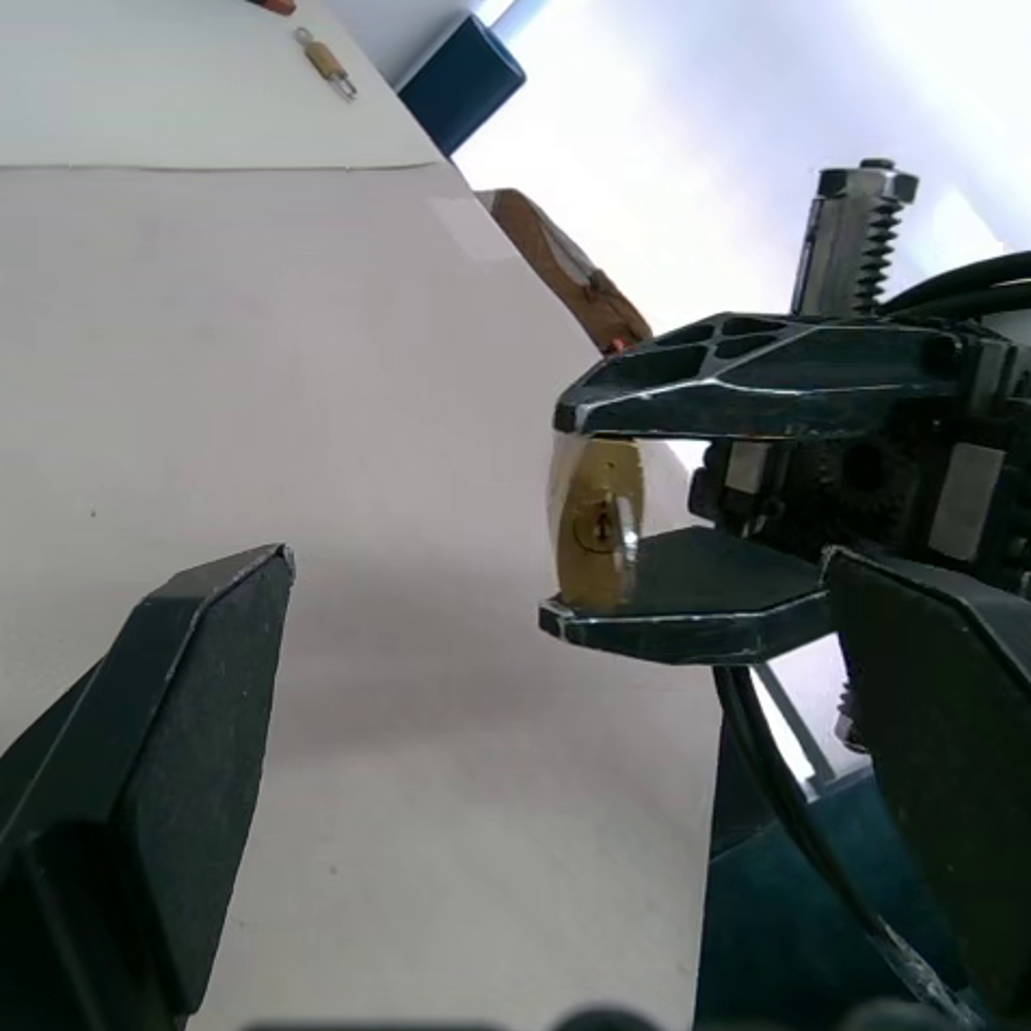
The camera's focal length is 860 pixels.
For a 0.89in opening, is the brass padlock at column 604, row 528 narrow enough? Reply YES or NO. YES.
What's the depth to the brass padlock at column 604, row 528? Approx. 0.113m.
